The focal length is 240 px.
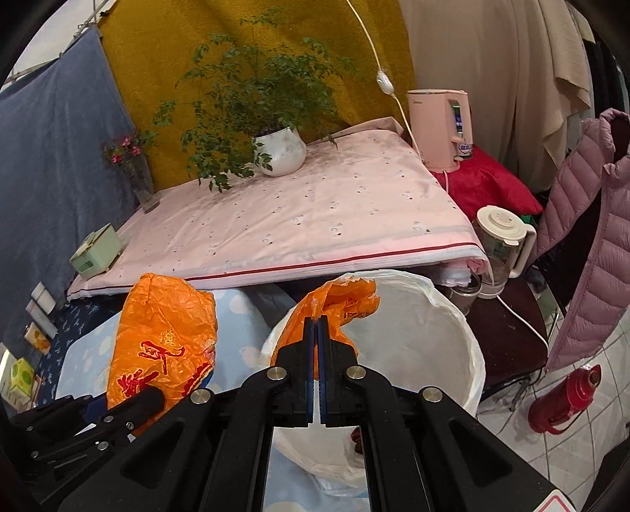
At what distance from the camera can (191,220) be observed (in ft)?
2.088

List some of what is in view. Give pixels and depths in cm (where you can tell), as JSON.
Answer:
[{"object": "white-lined trash bin", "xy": [433, 355], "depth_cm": 31.3}, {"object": "smaller orange bag", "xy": [339, 307], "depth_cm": 14.1}, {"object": "red thermos", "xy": [563, 398]}]

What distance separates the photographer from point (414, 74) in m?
0.547

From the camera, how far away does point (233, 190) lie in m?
0.713

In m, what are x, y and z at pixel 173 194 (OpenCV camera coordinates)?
(-0.691, -0.338, 1.002)

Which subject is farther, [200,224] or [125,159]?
[125,159]

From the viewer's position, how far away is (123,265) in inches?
21.51

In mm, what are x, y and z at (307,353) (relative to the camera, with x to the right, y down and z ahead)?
(-4, 35, 93)

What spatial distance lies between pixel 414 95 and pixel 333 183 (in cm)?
34.9

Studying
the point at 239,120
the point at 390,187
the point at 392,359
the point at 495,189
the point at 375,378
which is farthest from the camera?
the point at 239,120

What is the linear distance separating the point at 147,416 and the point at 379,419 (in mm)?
136

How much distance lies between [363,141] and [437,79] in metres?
0.364

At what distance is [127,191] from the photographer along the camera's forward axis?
37.81 inches

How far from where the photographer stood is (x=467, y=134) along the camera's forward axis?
0.489m

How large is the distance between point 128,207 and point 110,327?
895 mm

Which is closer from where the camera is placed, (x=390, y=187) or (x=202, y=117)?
(x=390, y=187)

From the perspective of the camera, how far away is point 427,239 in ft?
1.055

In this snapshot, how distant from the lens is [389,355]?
399mm
